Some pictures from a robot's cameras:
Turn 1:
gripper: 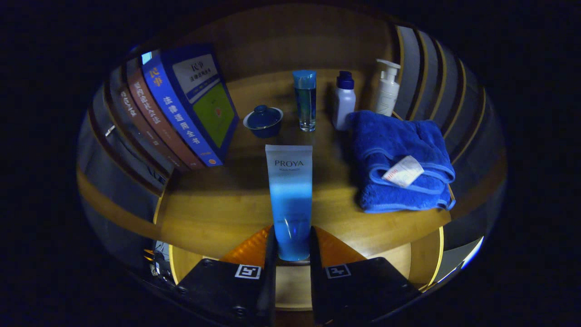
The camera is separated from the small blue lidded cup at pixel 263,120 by 235 mm.
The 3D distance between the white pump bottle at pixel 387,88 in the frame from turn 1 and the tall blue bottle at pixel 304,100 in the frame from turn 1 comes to 161 mm.
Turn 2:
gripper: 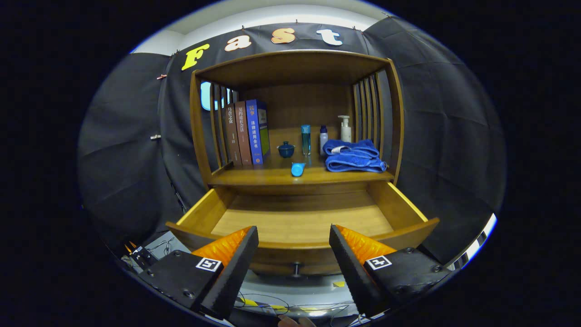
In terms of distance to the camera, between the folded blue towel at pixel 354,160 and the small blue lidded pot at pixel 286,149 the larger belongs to the small blue lidded pot.
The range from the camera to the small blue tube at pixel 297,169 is 388 mm.
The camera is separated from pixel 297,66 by 340 mm.
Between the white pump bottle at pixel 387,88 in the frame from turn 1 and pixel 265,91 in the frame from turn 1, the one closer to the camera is the white pump bottle at pixel 387,88 in the frame from turn 1.
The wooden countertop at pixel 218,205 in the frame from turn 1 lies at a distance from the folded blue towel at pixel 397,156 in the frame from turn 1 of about 259 mm.
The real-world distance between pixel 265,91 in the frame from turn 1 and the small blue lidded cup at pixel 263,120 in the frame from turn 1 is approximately 111 mm.
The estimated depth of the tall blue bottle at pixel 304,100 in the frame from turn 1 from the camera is 217 mm.
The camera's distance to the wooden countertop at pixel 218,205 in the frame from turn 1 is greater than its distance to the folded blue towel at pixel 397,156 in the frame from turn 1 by 56 mm.
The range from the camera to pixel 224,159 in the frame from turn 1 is 255 mm.
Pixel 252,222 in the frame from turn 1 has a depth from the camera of 182 mm.
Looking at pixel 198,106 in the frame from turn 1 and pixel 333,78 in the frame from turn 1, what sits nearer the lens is pixel 198,106 in the frame from turn 1.
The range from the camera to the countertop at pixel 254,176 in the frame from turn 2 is 415 mm.
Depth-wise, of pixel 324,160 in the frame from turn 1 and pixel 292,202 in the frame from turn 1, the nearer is pixel 292,202 in the frame from turn 1.
